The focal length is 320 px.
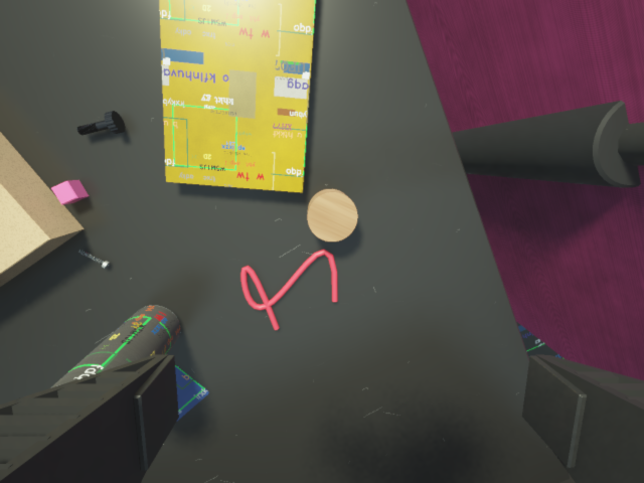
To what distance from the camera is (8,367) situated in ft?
1.187

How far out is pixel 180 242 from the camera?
0.334m

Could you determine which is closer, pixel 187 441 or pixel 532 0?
pixel 532 0

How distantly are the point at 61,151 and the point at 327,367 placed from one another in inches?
14.03

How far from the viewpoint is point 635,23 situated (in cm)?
26.1

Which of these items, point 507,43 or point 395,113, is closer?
point 395,113

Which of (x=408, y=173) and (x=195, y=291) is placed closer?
(x=408, y=173)

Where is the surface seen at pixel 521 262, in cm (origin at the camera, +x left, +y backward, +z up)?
(-38.6, -61.6, -4.0)

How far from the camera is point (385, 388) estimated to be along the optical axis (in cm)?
38.9

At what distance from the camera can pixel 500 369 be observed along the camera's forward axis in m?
0.389

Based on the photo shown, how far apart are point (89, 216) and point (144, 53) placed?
0.167 meters

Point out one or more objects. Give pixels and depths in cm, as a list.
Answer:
- book (236, 91): 28.2 cm
- block (69, 191): 30.0 cm
- bolt (110, 122): 28.5 cm
- cylinder (331, 215): 29.9 cm

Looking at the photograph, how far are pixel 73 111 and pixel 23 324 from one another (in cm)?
23.8

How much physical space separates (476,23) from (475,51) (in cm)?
3.8

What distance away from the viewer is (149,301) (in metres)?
0.349

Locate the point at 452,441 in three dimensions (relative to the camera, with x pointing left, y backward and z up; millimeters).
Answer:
(-169, -413, -259)

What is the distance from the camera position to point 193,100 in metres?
0.282

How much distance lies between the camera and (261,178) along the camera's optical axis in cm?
30.2
